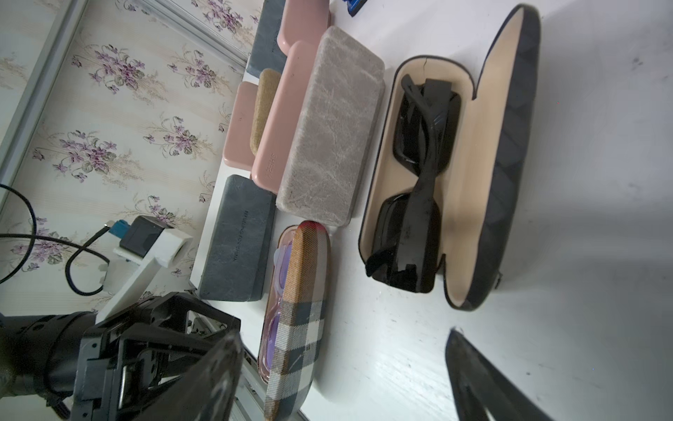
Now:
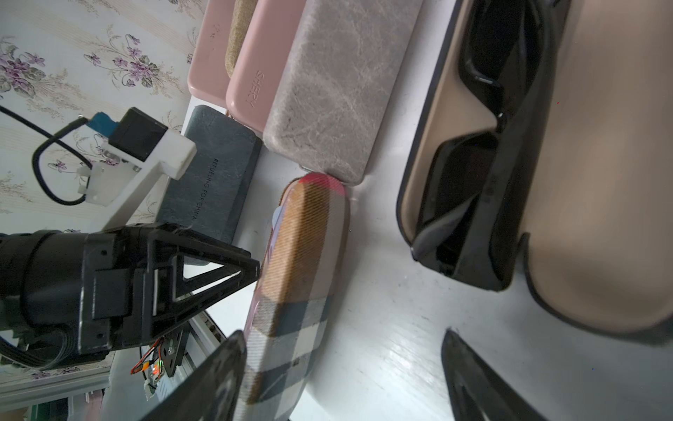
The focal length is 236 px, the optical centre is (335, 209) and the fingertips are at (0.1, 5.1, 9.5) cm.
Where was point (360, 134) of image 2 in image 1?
[341, 193]
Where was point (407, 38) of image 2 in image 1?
[369, 125]
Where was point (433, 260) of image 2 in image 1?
[379, 276]
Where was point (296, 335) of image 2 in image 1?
[306, 327]
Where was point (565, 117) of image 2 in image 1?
[460, 178]
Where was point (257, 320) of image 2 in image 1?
[282, 317]
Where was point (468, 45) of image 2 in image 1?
[396, 138]
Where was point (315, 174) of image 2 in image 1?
[307, 222]
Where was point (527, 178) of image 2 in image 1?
[439, 219]
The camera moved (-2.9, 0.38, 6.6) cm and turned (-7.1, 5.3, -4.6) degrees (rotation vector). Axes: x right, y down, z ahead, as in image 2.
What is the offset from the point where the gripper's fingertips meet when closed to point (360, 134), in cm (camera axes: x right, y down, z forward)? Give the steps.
Match in image 1: (341, 193)
Lens distortion: small
Without the rotation = (341, 193) rotated by (7.1, -5.3, 4.6) degrees = (322, 163)
Parallax in x = 322 - 360 = -38 px
Pixels from centre = 322 - 335 = -13 px
Depth = (focal length * move right - pixels from centre * move ahead) / parallax = (236 * (-2.9) - (-13) * 6.6) / (-38) = (-684.4 - (-85.8)) / (-38) = -598.6 / (-38) = 15.8 cm
Right of the camera: about 1.7 cm
Down from the camera: about -4.7 cm
Offset = (right, down, depth) - fingertips = (1.7, -4.7, 15.8) - (0.1, 5.1, 9.5) = (1.6, -9.8, 6.3) cm
Would the fingertips close on that exact spot? no
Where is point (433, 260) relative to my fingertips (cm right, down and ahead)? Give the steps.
Match in image 1: (379, 276)
Lens distortion: small
Without the rotation = (379, 276) rotated by (7.1, -5.3, 4.6) degrees = (352, 247)
Parallax in x = 352 - 433 = -81 px
Pixels from centre = 352 - 335 = 17 px
Depth = (focal length * move right - pixels from centre * move ahead) / parallax = (236 * (-2.9) - 17 * 6.6) / (-81) = (-684.4 - 112.2) / (-81) = -796.6 / (-81) = 9.8 cm
Right of the camera = (x - centre x) * depth / focal length = (433 - 335) * 9.8 / 236 = 4.1 cm
Down from the camera = (y - centre y) * depth / focal length = (260 - 209) * 9.8 / 236 = 2.1 cm
Offset = (right, down, depth) - fingertips = (4.1, 2.1, 9.8) - (0.1, 5.1, 9.5) = (4.0, -3.0, 0.3) cm
Would the fingertips close on that exact spot? no
